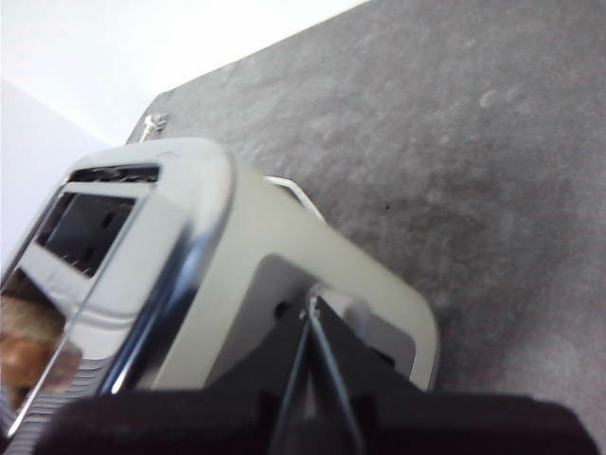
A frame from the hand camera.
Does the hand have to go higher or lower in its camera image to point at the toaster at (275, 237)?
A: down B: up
B: up
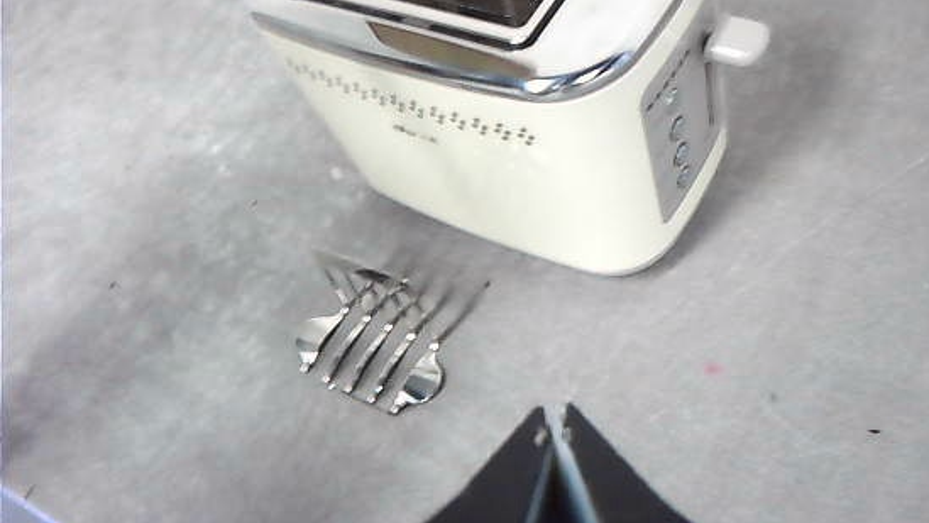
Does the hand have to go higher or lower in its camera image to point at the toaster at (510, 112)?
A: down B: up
B: up
